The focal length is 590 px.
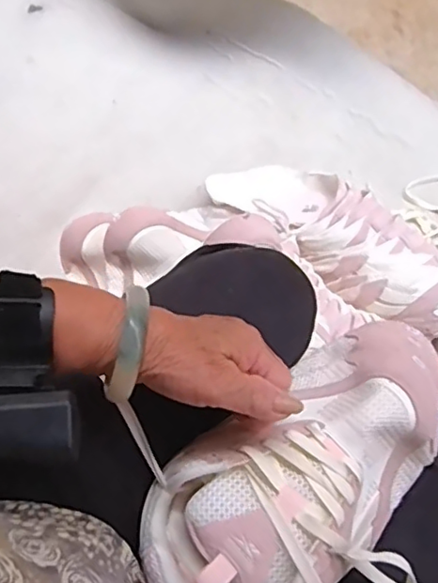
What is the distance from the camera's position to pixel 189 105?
1.011 m

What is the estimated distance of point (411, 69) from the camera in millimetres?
1045

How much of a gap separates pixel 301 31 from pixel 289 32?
0.064ft

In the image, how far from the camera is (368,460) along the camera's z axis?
385 mm

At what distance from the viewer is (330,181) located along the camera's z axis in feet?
2.869

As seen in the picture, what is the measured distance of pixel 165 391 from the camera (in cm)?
31.6

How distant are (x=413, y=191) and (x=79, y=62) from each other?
0.592m

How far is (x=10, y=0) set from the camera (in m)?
1.045

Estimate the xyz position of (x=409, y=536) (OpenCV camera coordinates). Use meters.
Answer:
(0.137, 0.177, 0.421)

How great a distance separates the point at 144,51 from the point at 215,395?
2.820 feet

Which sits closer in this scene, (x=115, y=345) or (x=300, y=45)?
(x=115, y=345)

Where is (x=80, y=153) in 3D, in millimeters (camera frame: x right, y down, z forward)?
(-224, -220, 943)

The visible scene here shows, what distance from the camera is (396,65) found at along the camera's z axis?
3.442ft

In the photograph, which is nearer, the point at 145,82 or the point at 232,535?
the point at 232,535

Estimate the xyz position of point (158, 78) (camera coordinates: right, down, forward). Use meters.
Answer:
(-0.105, -0.361, 1.016)

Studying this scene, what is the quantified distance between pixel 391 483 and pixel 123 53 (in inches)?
34.07

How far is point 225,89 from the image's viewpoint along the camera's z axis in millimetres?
1031

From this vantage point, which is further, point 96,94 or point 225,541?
point 96,94

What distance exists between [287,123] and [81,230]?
48.6 cm

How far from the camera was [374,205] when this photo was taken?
806 mm

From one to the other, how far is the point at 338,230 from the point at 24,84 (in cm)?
59.4

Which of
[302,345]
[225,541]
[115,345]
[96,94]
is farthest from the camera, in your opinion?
[96,94]

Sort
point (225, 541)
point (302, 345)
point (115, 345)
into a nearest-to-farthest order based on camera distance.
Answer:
1. point (115, 345)
2. point (225, 541)
3. point (302, 345)
